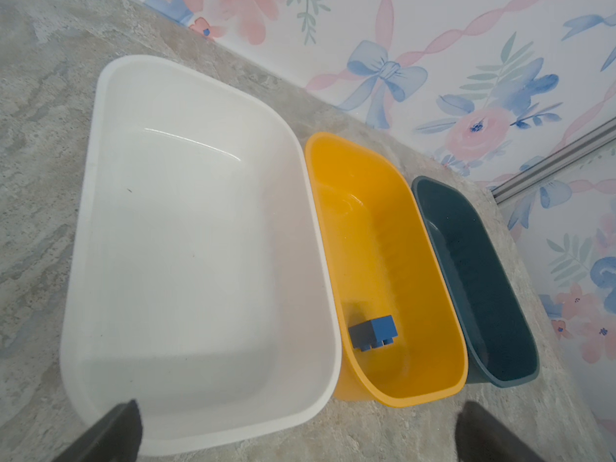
Compared with the smooth yellow-orange plastic tub at pixel (385, 273), the white translucent plastic tub at pixel (202, 322) sits to the left in the photo.
the white translucent plastic tub at pixel (202, 322) is the destination; in depth from the camera, the smooth yellow-orange plastic tub at pixel (385, 273) goes closer
